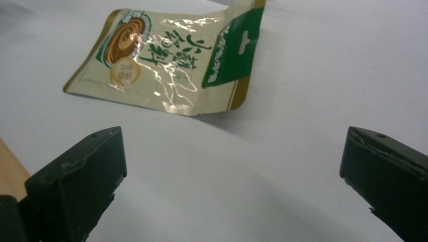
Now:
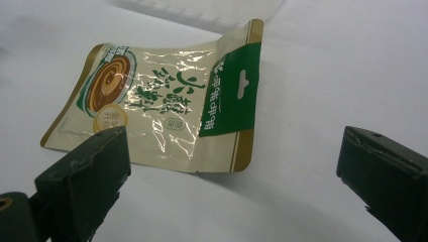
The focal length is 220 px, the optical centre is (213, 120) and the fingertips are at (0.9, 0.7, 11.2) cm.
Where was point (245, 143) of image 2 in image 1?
[242, 87]
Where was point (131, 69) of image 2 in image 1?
[146, 29]
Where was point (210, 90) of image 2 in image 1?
[215, 50]
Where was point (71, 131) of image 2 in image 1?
[90, 79]
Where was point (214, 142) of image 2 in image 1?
[215, 90]
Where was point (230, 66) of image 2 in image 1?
[235, 28]
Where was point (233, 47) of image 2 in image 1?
[239, 13]
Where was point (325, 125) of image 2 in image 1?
[317, 84]
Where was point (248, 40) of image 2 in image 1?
[253, 6]
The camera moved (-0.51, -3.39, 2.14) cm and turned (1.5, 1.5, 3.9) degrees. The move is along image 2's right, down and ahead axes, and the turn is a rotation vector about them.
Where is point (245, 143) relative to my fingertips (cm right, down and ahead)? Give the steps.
In image 1: (242, 87)
Lens distortion: small
Corrected for the turn = (242, 87) rotated by (-1.5, -1.5, -3.9) degrees = (234, 91)
Shift in y = 91 - 143 = -52 px
Pixels from centre = 91 - 120 = -29 px
Depth = (focal length * move down - pixels from centre * move ahead) / shift = (220 * (-3.39) - (-29) * 2.14) / (-52) = (-745.8 - (-62.06)) / (-52) = -683.74 / (-52) = 13.1 cm
Right of the camera = (x - centre x) * depth / focal length = (245 - 213) * 13.1 / 220 = 1.9 cm
Down from the camera = (y - centre y) * depth / focal length = (143 - 120) * 13.1 / 220 = 1.4 cm
Offset = (right, down, depth) - fingertips = (1.9, 1.4, 13.1) - (0.9, 0.7, 11.2) = (1.0, 0.7, 1.9) cm
If I closed now, would that point be between the fingertips? no
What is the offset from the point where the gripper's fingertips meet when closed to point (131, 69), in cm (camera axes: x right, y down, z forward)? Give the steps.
In image 1: (146, 29)
Lens distortion: small
Corrected for the turn = (146, 29) rotated by (-1.5, -1.5, -3.9) degrees = (135, 40)
Shift in y = 40 - 69 = -29 px
Pixels from centre = 40 - 120 = -80 px
Depth = (focal length * move down - pixels from centre * move ahead) / shift = (220 * (-3.39) - (-80) * 2.14) / (-29) = (-745.8 - (-171.2)) / (-29) = -574.6 / (-29) = 19.8 cm
Right of the camera = (x - centre x) * depth / focal length = (131 - 213) * 19.8 / 220 = -7.4 cm
Down from the camera = (y - centre y) * depth / focal length = (69 - 120) * 19.8 / 220 = -4.6 cm
Offset = (right, down, depth) - fingertips = (-7.4, -4.6, 19.8) - (0.9, 0.7, 11.2) = (-8.3, -5.3, 8.6) cm
If I closed now, would that point be between the fingertips? no
